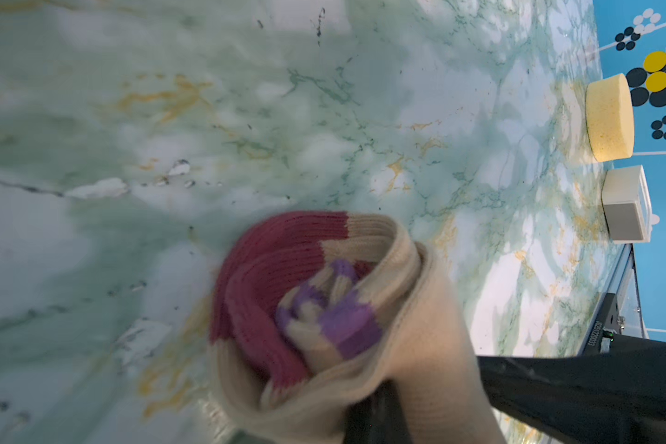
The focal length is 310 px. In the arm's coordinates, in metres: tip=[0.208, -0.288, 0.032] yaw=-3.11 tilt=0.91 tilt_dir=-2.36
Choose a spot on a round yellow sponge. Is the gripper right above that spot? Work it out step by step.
Round yellow sponge: pixel (609, 120)
Where the gripper would land: (371, 394)
Gap right in the image ≈ 0.400 m
Gap up in the image ≈ 0.187 m
Image right, in the arm's axes = (cos(yaw), sin(yaw)) = (cos(-3.11), sin(-3.11)) = (-1.000, -0.032)
Image up, in the arm's axes = (-sin(yaw), cos(yaw)) = (0.032, -1.000)
Move = gap right × image right + gap up × image up = 0.400 × (-1.000, -0.032) + 0.187 × (0.032, -1.000) = (-0.394, -0.200) m
Goal = tip + move = (0.208, -0.288) + (-0.394, -0.200) = (-0.186, -0.488) m
Length of the move = √((-0.394)² + (-0.200)²) = 0.442 m
Lined up (within 0.02 m)? 0.442 ≥ 0.02, so no
